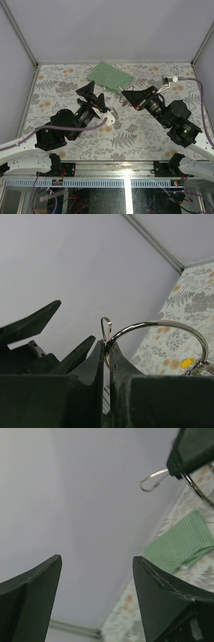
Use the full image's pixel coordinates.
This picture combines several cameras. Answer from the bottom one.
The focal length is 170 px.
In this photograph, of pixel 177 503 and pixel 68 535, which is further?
pixel 177 503

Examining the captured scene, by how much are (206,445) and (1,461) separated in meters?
0.66

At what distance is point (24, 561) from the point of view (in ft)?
2.23

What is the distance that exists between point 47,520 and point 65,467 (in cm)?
21.1

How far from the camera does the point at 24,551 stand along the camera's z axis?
0.67 metres

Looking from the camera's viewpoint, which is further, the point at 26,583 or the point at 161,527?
the point at 161,527

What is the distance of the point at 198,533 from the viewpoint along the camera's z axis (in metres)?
0.57

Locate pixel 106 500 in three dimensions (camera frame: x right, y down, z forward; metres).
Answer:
(-0.003, -0.143, 0.710)

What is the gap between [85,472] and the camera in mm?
662

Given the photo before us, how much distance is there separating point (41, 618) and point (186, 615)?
0.258 ft

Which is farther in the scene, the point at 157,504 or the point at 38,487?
the point at 157,504

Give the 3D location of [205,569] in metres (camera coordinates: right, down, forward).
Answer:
(0.291, 0.103, 0.516)

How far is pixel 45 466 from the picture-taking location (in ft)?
2.03

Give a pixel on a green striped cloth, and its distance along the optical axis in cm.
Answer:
(181, 541), 62.5 cm

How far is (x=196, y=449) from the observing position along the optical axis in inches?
4.59

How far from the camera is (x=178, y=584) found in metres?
0.08

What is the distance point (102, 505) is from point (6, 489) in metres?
0.36

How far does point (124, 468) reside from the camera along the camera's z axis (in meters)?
0.70
